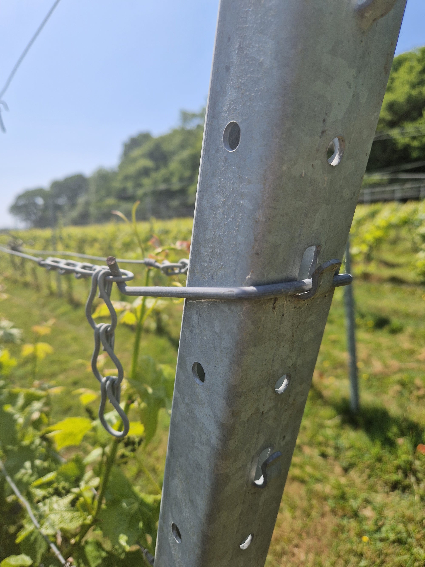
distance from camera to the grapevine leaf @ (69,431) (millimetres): 540
